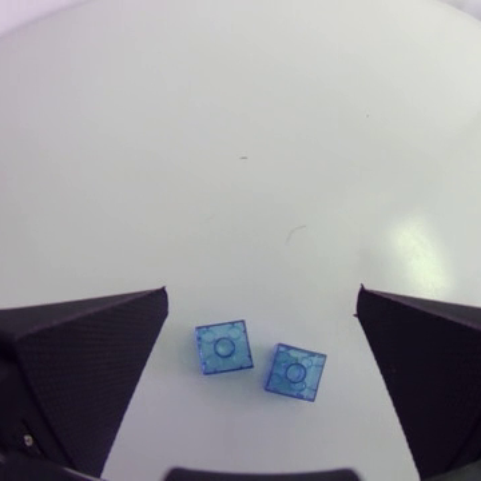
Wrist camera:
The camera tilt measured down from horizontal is 68°.
